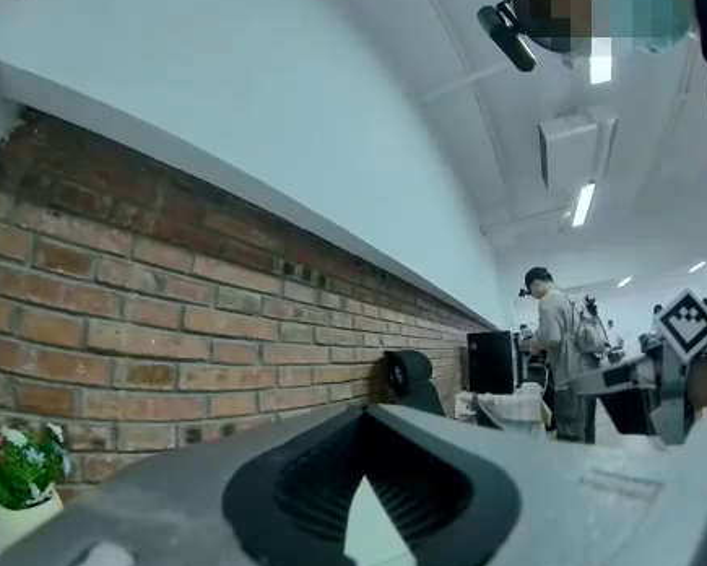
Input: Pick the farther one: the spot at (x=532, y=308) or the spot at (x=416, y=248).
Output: the spot at (x=532, y=308)
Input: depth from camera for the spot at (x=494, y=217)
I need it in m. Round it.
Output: 3.4 m
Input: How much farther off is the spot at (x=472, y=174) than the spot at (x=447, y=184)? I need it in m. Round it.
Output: 0.7 m
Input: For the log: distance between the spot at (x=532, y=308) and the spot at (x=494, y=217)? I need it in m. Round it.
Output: 2.0 m
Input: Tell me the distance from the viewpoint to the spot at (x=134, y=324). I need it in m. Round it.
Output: 0.4 m
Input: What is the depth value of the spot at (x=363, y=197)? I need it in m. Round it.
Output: 0.8 m
